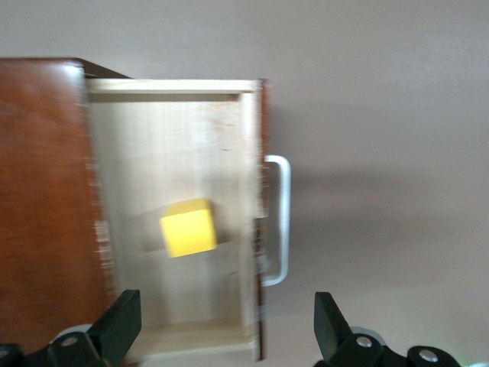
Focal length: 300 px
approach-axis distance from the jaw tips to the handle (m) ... 0.33
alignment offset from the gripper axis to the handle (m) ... right 0.07; up 0.08
